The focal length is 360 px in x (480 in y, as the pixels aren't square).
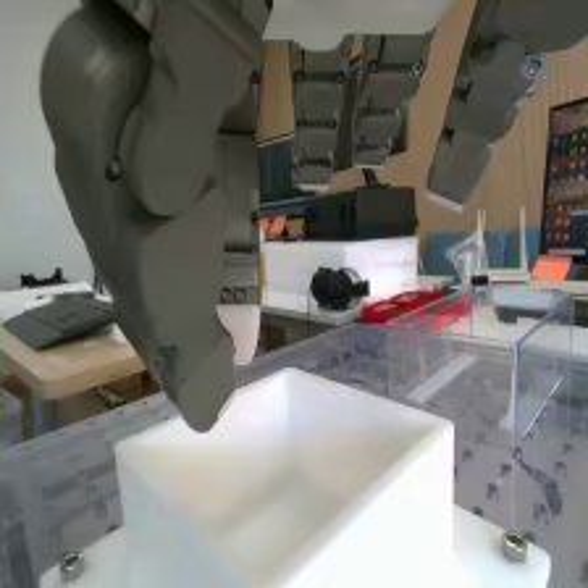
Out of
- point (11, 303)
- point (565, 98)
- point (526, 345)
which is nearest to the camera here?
point (526, 345)

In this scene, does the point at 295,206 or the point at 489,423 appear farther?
the point at 295,206

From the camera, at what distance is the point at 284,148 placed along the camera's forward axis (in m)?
1.797

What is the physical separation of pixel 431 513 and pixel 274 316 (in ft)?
3.464

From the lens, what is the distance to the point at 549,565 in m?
0.161

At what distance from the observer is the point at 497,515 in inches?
7.90

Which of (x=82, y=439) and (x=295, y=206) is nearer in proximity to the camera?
(x=82, y=439)

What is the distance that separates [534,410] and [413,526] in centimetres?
20.8

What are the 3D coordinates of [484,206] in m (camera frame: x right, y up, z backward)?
(1.423, 0.499, -2.731)

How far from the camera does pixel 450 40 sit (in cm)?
281.5

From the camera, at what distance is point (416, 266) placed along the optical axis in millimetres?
1413

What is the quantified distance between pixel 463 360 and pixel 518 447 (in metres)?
0.058

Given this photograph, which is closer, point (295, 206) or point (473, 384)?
point (473, 384)

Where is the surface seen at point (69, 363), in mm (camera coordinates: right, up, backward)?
(-429, -100, -670)

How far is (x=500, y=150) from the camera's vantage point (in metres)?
2.627

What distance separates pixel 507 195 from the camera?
261.0cm

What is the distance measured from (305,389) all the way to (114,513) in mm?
135

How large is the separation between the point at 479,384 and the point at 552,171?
3.128 feet

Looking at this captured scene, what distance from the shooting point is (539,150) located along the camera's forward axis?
2454 millimetres

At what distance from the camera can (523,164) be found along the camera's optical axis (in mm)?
2526

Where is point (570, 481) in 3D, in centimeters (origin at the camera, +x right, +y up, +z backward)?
(16.9, -8.8, -22.1)

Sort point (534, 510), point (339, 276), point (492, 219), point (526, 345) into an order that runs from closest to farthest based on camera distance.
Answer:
point (534, 510) → point (526, 345) → point (339, 276) → point (492, 219)

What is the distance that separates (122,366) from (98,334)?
22.5 centimetres
